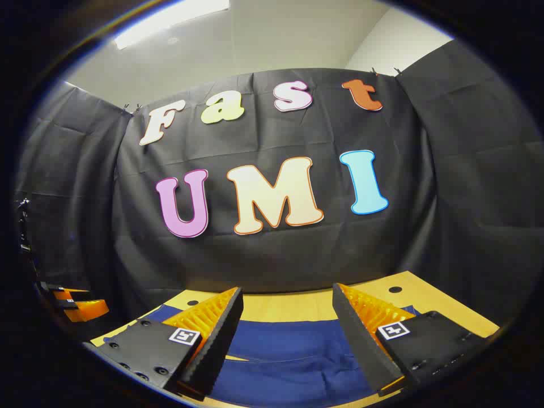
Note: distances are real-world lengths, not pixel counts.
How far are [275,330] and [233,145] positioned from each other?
0.831 meters

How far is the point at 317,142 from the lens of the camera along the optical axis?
2.372ft

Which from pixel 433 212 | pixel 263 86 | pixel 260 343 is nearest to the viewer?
pixel 260 343

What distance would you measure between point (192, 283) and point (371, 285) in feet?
2.710

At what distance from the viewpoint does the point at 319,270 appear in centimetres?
68.5

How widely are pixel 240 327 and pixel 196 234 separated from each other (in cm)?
46.7

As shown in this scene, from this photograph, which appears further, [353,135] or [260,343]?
[353,135]

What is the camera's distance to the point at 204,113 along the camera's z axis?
31.24 inches

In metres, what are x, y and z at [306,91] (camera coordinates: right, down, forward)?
(0.162, -0.663, 0.761)

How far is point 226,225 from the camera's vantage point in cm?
74.4

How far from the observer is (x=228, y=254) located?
738 millimetres

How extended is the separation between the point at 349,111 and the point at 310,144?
0.973ft

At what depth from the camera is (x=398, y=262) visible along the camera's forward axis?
25.22 inches

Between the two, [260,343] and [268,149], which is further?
[268,149]

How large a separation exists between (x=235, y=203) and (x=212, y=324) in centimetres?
67.8

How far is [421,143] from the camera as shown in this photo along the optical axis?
0.655m

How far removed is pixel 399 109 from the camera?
0.671 meters

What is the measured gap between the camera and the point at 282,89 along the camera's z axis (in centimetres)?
78.3

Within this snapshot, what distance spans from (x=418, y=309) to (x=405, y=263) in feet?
1.134

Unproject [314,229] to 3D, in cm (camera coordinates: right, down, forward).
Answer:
(16.5, 11.5, 69.4)

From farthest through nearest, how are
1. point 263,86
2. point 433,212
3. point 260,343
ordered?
point 263,86 → point 433,212 → point 260,343

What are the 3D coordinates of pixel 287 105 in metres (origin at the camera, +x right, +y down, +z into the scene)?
(0.066, -0.545, 0.767)
